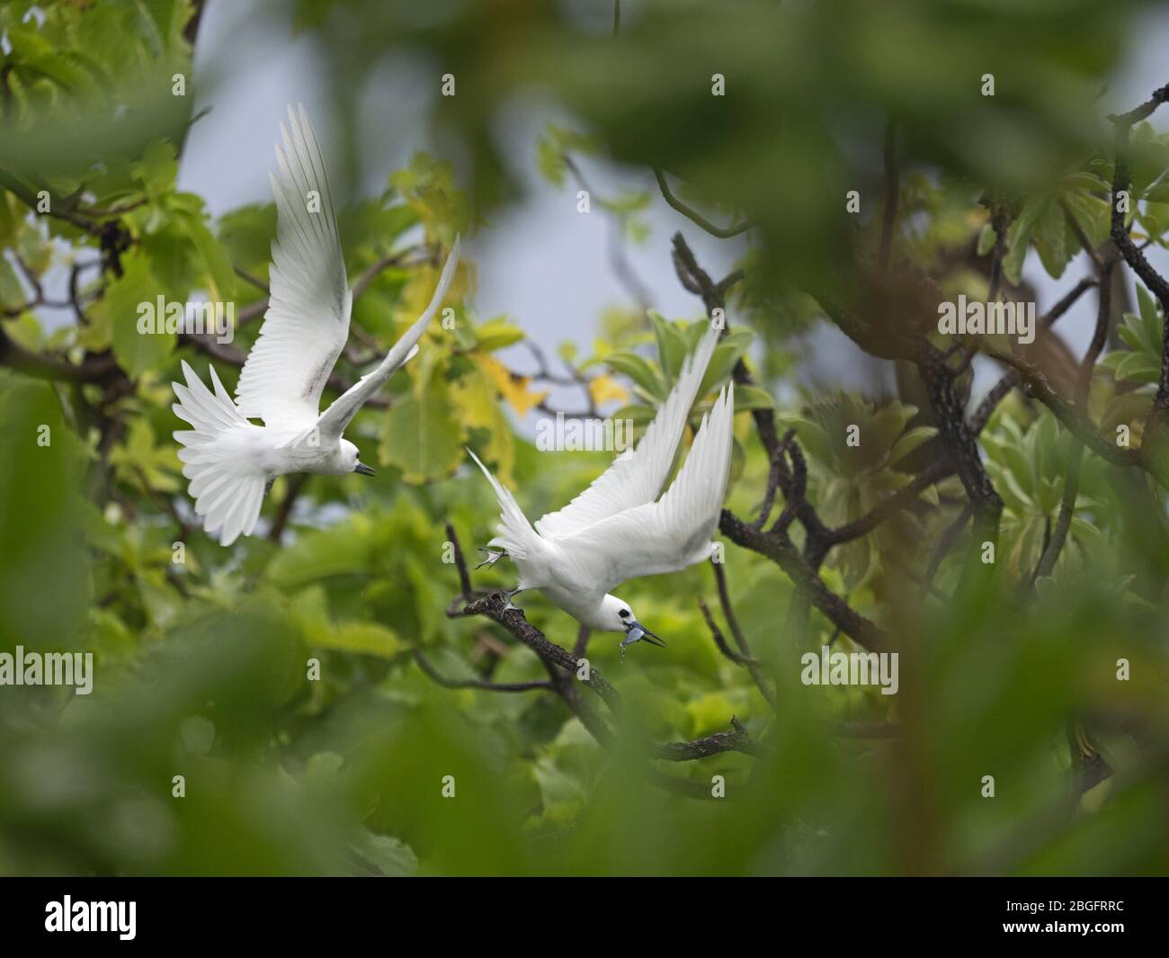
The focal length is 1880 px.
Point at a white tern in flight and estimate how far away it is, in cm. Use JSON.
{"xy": [288, 359], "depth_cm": 119.7}
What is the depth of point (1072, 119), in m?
0.598
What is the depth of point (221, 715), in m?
0.592
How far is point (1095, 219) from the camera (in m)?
1.553
